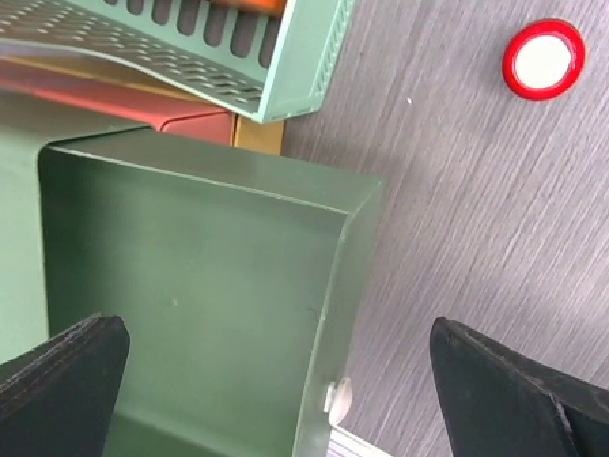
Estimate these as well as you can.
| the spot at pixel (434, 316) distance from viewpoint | 39 cm |
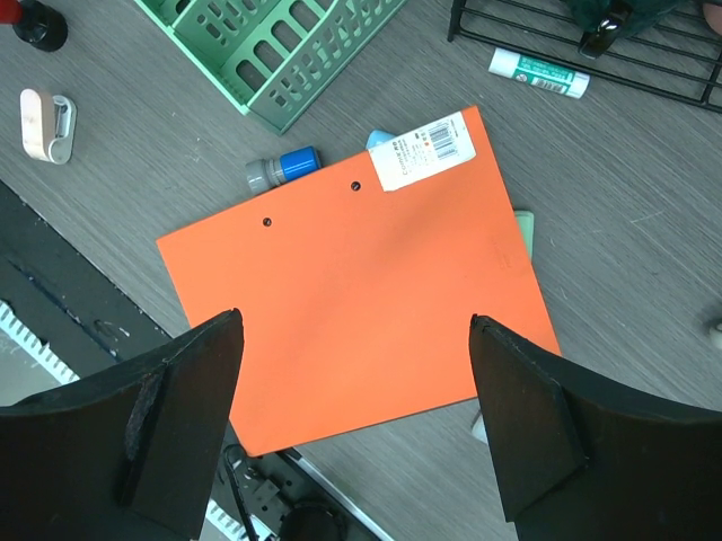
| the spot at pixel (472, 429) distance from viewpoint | 42 cm |
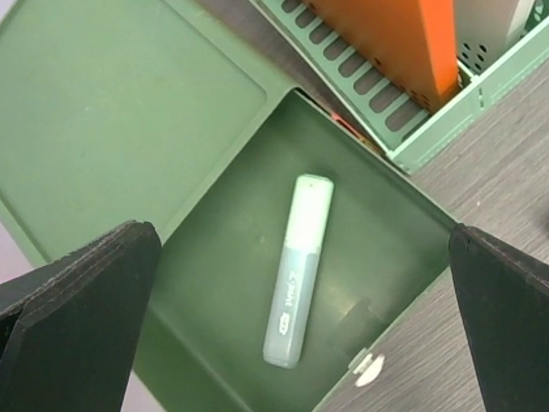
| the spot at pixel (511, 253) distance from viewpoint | 11 cm |
